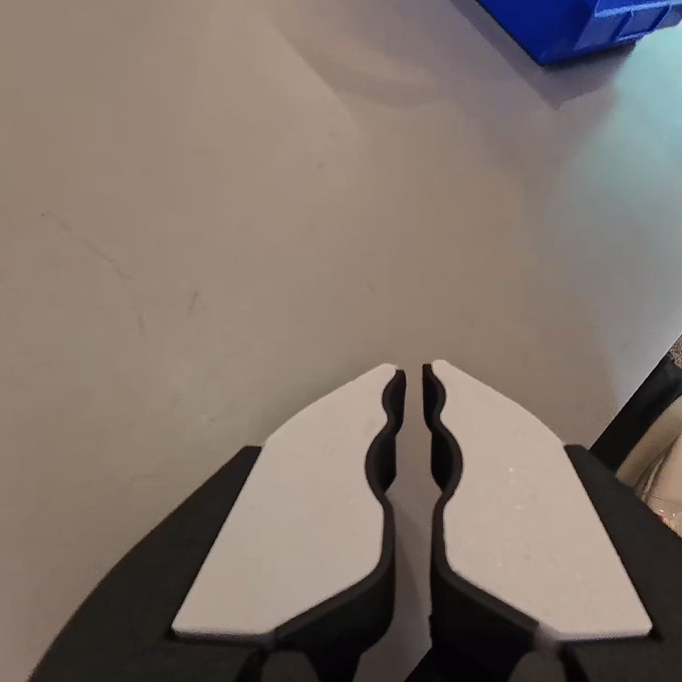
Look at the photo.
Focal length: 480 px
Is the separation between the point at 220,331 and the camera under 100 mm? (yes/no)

No.

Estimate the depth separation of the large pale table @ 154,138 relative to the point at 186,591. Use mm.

Around 177 mm.

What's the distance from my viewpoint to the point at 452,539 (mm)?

Around 70 mm.

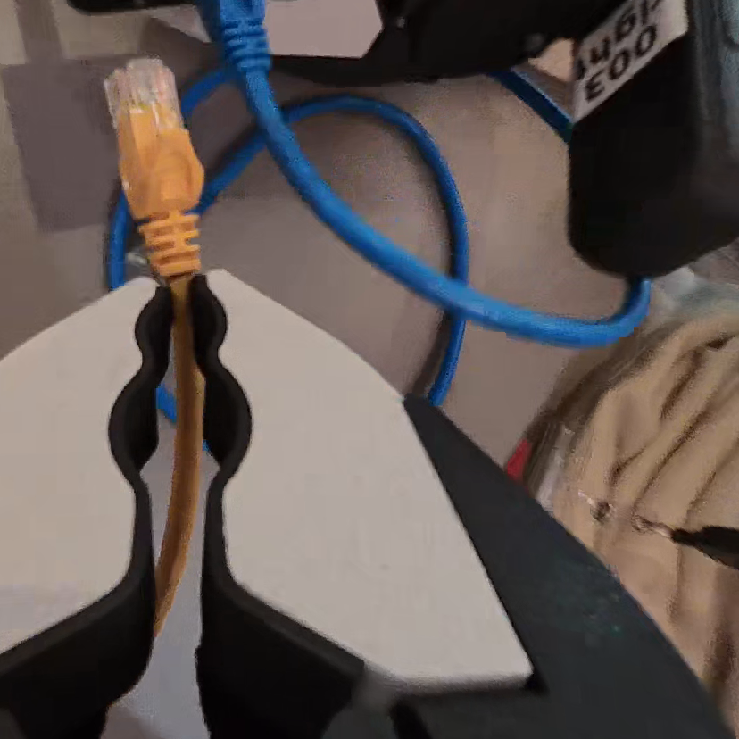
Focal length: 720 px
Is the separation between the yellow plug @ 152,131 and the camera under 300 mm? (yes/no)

Yes.

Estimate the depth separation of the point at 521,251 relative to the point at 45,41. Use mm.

Around 124 mm.

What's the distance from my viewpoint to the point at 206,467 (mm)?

Around 256 mm.

